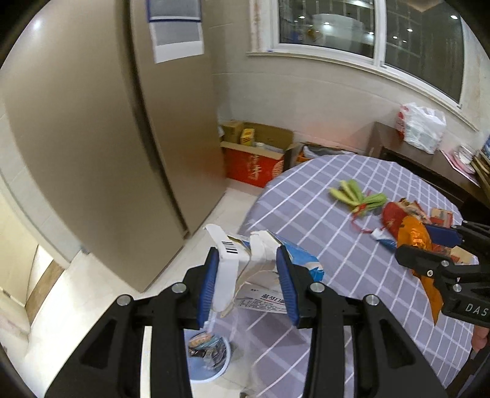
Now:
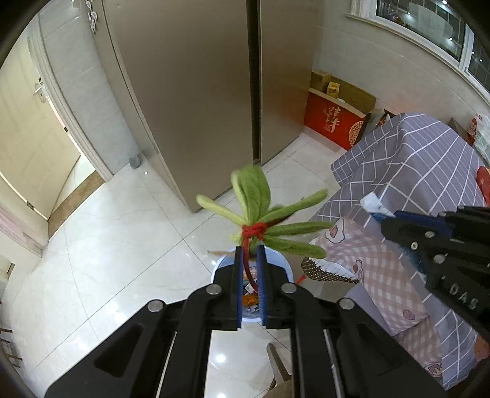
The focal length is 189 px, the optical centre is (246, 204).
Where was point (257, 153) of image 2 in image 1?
[184, 225]
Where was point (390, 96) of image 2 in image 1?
[306, 125]
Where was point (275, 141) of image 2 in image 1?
[199, 208]
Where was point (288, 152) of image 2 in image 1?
[217, 213]
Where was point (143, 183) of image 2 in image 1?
[96, 269]
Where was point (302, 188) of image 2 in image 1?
hidden
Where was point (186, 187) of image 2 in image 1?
[126, 274]
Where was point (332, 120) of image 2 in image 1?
[253, 168]
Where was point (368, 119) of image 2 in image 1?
[289, 155]
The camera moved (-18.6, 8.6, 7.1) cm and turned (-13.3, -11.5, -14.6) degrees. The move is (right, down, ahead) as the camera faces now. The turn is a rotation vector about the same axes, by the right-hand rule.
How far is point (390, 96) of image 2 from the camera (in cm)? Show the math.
Match in image 1: (306, 125)
Lens distortion: too large to triangulate
Depth ≈ 79.9 cm
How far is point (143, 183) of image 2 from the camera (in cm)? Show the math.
Match in image 1: (96, 269)
Lens distortion: too large to triangulate
Depth ≈ 106.3 cm
